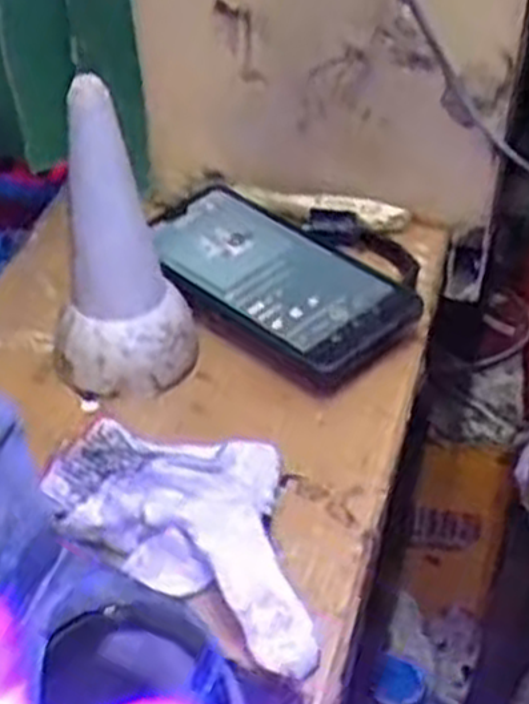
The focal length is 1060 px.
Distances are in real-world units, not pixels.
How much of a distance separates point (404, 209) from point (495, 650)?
0.676 metres

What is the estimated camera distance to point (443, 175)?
599 millimetres

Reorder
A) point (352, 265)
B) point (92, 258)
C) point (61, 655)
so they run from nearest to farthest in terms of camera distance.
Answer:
point (61, 655) < point (92, 258) < point (352, 265)

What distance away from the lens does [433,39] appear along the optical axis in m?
0.527

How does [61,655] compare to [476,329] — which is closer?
[61,655]

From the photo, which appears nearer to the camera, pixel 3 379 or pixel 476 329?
pixel 3 379

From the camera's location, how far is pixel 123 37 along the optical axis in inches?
22.56

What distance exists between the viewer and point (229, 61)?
0.585 m

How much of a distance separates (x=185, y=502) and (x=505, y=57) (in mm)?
283

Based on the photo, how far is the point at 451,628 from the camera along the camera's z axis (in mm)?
1149

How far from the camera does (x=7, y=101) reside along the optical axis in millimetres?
633

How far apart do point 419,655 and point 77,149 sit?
65.8 cm

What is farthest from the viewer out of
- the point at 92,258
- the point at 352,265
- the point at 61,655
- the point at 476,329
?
the point at 476,329

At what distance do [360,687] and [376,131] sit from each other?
528mm

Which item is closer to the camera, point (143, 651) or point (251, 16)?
point (143, 651)

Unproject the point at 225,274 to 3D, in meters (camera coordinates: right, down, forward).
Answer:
(-0.020, -0.039, 0.552)

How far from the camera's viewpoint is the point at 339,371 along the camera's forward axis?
50.7cm

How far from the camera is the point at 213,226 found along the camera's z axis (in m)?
0.579

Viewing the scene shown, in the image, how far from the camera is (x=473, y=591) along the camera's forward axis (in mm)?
1104

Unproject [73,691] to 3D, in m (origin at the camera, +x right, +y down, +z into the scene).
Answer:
(-0.067, 0.119, 0.365)

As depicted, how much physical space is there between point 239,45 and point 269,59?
0.058 feet

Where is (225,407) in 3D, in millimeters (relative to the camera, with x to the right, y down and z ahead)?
(-19, 27, 511)

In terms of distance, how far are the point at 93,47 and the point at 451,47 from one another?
0.189 metres
